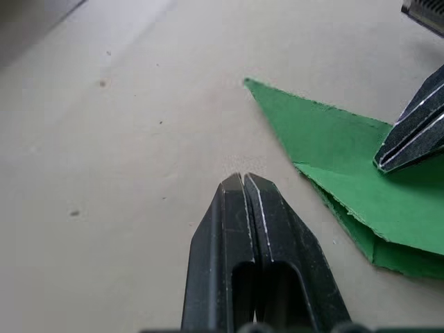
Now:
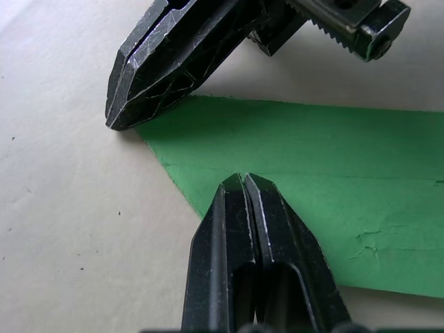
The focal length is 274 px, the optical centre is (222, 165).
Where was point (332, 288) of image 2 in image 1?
on the gripper
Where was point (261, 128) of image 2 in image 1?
[365, 143]
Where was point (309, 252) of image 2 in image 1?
on the gripper
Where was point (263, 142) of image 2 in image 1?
[369, 156]
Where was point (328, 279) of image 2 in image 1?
on the gripper
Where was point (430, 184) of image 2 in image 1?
out of view
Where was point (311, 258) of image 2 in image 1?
on the gripper
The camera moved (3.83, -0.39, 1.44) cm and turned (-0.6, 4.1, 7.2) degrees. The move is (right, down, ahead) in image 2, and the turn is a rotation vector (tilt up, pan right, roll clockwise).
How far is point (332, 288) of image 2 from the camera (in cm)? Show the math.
Same point in image 1: it moves with the camera, so can't triangulate
Depth by eye: about 5.7 cm
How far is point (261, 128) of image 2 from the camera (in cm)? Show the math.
Same point in image 1: (365, 143)
Lens distortion: small
With the camera's turn undone = (365, 143) rotated by (0.6, -4.1, -7.2) degrees = (337, 125)
Disparity in x = 337 - 261 = 76 px
Pixels from centre = 337 - 222 = 115 px
Depth = (focal length * move right - pixels from centre * move ahead) / disparity = (274 * 3.83 - 115 * 1.44) / 76 = (1049.42 - 165.6) / 76 = 883.82 / 76 = 11.6 cm
